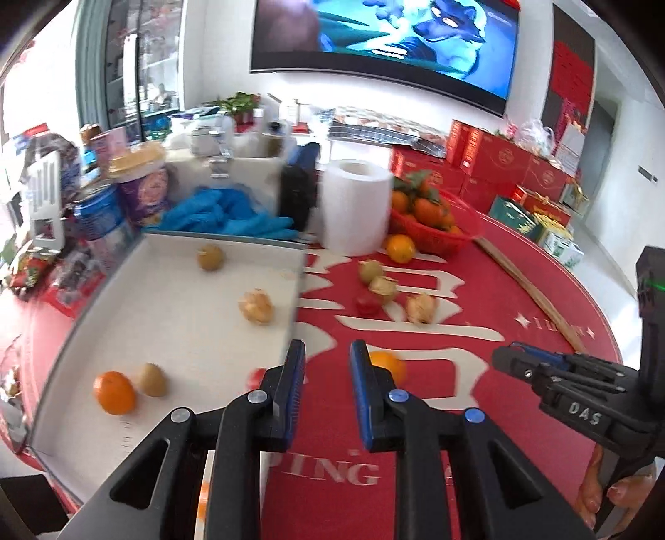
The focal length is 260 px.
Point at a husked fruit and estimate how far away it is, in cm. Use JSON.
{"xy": [257, 306], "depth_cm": 20.6}
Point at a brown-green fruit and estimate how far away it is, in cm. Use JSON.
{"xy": [153, 379], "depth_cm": 14.8}
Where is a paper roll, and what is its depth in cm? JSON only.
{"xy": [358, 208], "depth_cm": 26.2}
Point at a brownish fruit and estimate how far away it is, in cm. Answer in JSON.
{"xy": [210, 258], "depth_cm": 25.0}
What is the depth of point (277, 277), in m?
0.265
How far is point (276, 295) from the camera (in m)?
0.248
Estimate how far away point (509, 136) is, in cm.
130.5
